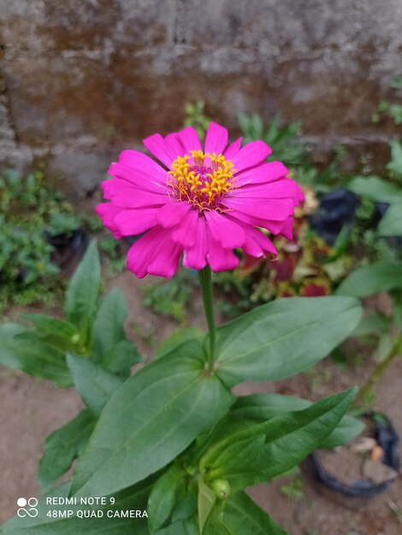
1. What is the distance between the camera and the flower head, in mm? A rough figure will do.
298
2. Is it more than 120 mm from the camera to the yellow flower center? Answer yes or no.
yes
3. How far off is the spot at pixel (289, 331) from whoever took this picture, in mm? A rough figure will do.
348
